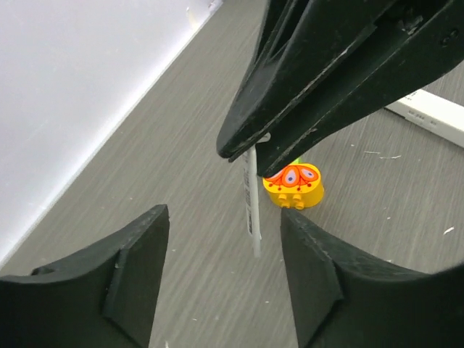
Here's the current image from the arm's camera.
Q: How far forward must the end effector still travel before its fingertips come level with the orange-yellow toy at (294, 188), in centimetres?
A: 12.3 centimetres
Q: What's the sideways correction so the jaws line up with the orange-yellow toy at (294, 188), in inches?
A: right: 2.9 inches
